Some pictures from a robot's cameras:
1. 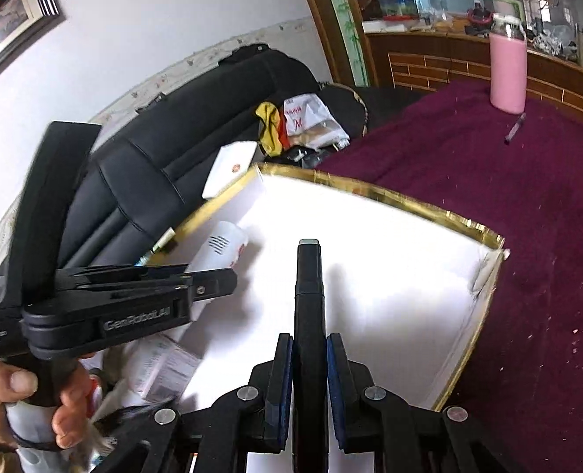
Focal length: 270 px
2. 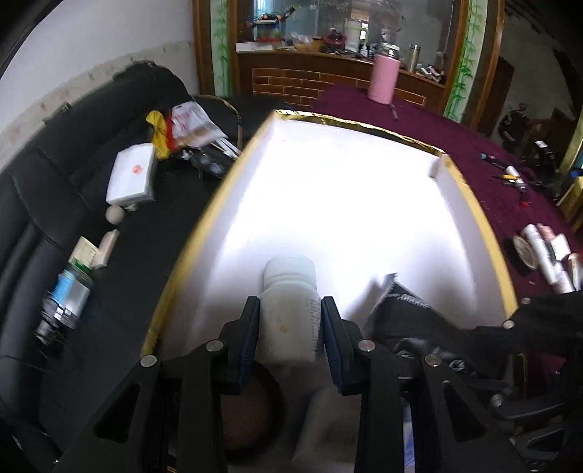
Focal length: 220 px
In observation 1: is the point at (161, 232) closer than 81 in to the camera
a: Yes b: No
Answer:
a
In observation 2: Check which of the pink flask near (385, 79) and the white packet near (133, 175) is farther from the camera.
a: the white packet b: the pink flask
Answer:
a
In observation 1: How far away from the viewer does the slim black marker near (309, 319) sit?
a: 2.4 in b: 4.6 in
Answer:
b
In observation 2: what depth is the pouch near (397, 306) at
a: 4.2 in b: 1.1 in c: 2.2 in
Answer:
a
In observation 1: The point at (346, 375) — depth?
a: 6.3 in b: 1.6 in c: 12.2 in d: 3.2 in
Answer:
d
